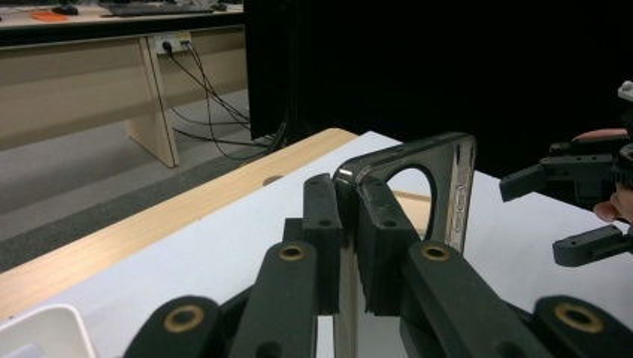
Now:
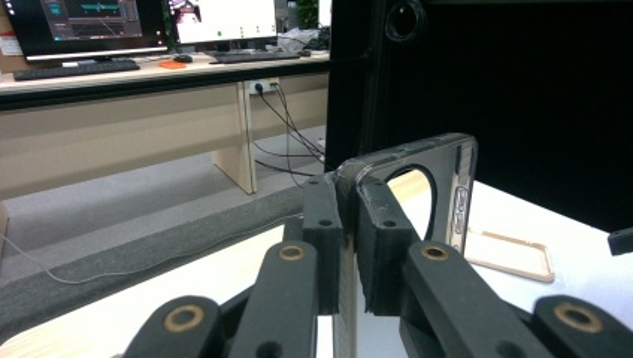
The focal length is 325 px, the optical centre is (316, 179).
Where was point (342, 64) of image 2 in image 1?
[258, 18]
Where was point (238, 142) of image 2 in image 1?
[150, 110]
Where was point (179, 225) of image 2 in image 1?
[88, 208]
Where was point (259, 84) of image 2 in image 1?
[166, 42]
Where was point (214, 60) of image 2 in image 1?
[107, 12]
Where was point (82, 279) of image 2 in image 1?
out of view
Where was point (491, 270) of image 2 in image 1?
hidden
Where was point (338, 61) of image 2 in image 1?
[253, 14]
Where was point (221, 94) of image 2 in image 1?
[121, 54]
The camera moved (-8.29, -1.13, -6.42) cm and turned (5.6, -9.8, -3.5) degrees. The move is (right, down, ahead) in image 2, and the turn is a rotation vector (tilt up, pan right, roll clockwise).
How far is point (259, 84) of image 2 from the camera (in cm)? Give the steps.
Same point in image 1: (166, 42)
Lens distortion: small
With the camera's turn undone = (166, 42) rotated by (-5.6, 9.8, 3.5) degrees = (240, 78)
Parallax in x = 240 - 259 = -19 px
Pixels from centre = 240 - 316 = -76 px
Depth = (focal length × move right - pixels from centre × move ahead) / parallax = (325 × (-8.29) - (-76) × (-6.42)) / (-19) = (-2694.25 - 487.92) / (-19) = -3182.17 / (-19) = 167.5 cm
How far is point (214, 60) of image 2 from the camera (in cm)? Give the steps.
Same point in image 1: (107, 12)
Lens distortion: small
With the camera's turn undone = (107, 12) rotated by (-5.6, 9.8, 3.5) degrees = (193, 53)
Parallax in x = 193 - 214 = -21 px
Pixels from centre = 193 - 316 = -123 px
Depth = (focal length × move right - pixels from centre × move ahead) / parallax = (325 × (-8.29) - (-123) × (-6.42)) / (-21) = (-2694.25 - 789.66) / (-21) = -3483.91 / (-21) = 165.9 cm
